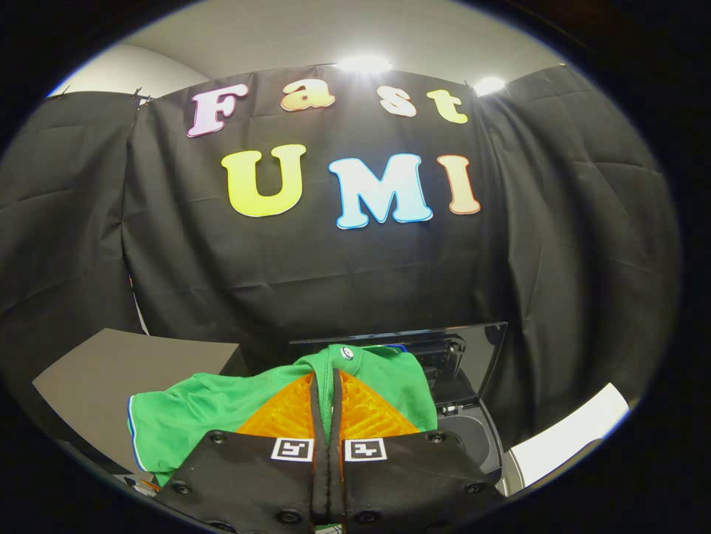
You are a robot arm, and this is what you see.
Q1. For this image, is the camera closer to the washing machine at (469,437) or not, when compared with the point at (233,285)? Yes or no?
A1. yes

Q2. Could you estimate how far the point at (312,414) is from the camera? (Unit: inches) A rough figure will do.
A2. Around 3 inches.

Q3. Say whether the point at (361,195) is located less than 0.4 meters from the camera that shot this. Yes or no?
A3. no

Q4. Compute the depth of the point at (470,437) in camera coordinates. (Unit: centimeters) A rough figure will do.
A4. Approximately 31 centimeters.

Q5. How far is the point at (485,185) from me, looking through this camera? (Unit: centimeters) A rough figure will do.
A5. The depth is 92 centimeters.

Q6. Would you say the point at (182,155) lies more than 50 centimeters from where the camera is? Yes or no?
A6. yes

